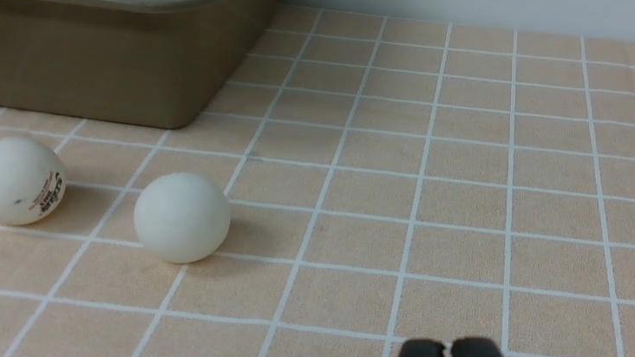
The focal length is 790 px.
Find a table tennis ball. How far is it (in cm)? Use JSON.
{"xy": [183, 210], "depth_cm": 33.0}
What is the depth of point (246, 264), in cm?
35.4
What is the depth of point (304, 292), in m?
0.342
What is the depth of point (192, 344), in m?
0.314
